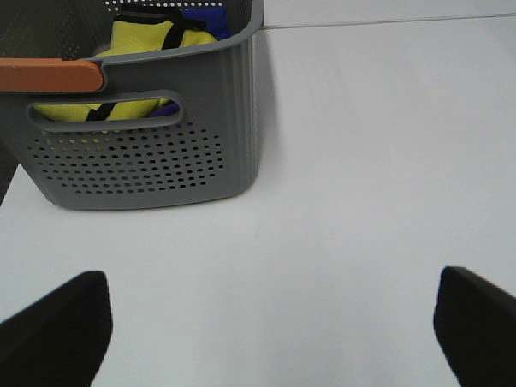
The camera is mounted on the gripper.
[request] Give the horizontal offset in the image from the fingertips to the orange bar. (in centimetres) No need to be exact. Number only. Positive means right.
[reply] -15
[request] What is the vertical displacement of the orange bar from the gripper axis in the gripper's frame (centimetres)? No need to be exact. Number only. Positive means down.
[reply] -4
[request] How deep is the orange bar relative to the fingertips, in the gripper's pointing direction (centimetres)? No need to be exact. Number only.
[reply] 20
